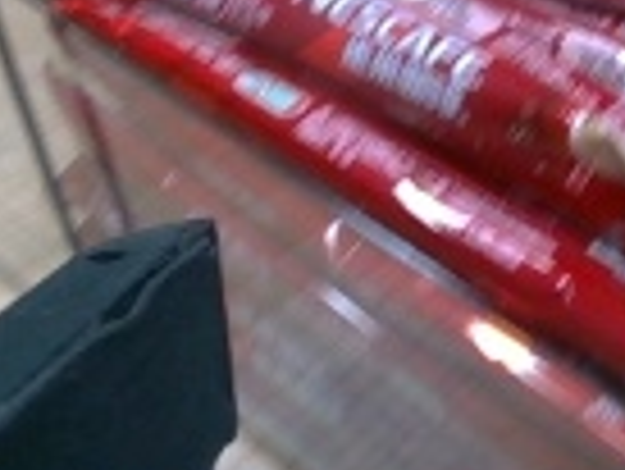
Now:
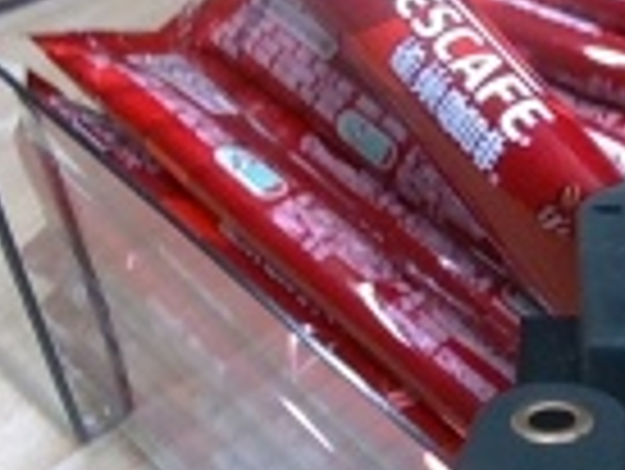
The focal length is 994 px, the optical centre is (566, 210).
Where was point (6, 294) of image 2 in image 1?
[36, 233]
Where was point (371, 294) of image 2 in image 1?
[400, 188]
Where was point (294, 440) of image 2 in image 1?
[337, 333]
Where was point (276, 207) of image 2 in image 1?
[299, 122]
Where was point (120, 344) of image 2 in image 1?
hidden
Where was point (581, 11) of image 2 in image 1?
out of view
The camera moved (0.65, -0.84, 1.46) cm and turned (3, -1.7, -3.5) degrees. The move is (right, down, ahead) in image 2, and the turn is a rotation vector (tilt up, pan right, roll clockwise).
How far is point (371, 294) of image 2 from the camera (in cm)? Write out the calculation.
Same point in image 1: (400, 188)
Lens distortion: small
Corrected for the turn = (400, 188) rotated by (-3, 1.7, 3.5) degrees = (430, 231)
Parallax in y = 231 - 294 = -63 px
Pixels from centre = 231 - 210 = 21 px
Depth = (focal length × move down - pixels from centre × move ahead) / parallax = (994 × (-0.84) - 21 × 1.46) / (-63) = (-834.96 - 30.66) / (-63) = -865.62 / (-63) = 13.7 cm
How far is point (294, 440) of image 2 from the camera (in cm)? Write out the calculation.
Same point in image 1: (337, 333)
Lens distortion: small
Corrected for the turn = (337, 333) rotated by (-3, 1.7, 3.5) degrees = (358, 372)
Parallax in y = 372 - 440 = -68 px
Pixels from centre = 372 - 210 = 162 px
Depth = (focal length × move down - pixels from centre × move ahead) / parallax = (994 × (-0.84) - 162 × 1.46) / (-68) = (-834.96 - 236.52) / (-68) = -1071.48 / (-68) = 15.8 cm
